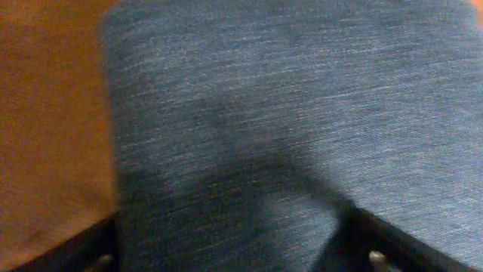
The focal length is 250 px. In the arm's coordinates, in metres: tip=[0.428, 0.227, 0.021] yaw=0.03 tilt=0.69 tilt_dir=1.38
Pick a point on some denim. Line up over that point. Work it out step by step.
Denim: pixel (339, 80)
Spot straight below the gripper: (240, 223)
Offset right in the image ≈ 0.041 m
Offset up in the image ≈ 0.060 m
Image right, in the arm's axes = (cos(yaw), sin(yaw)) = (cos(0.03), sin(0.03)) = (1.000, 0.030)
Image up, in the arm's axes = (-sin(yaw), cos(yaw)) = (-0.030, 1.000)
Move = offset right · image right + offset up · image up = 0.041 · (1.000, 0.030) + 0.060 · (-0.030, 1.000) = (0.039, 0.061) m
Goal = tip + move = (0.428, 0.227) + (0.039, 0.061) = (0.467, 0.288) m
Length of the move = √(0.039² + 0.061²) = 0.072 m
Lined up before moving (within 0.02 m)? 0.072 ≥ 0.02, so no
